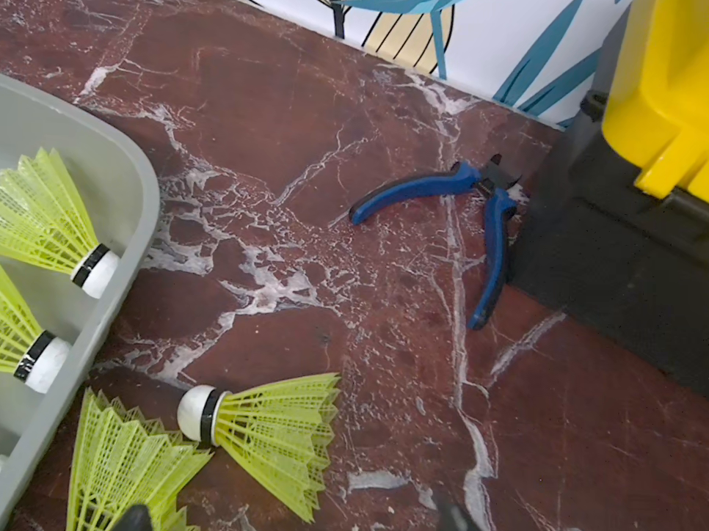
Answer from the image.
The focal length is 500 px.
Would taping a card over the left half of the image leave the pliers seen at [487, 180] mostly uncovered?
yes

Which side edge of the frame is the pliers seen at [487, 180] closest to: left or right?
right

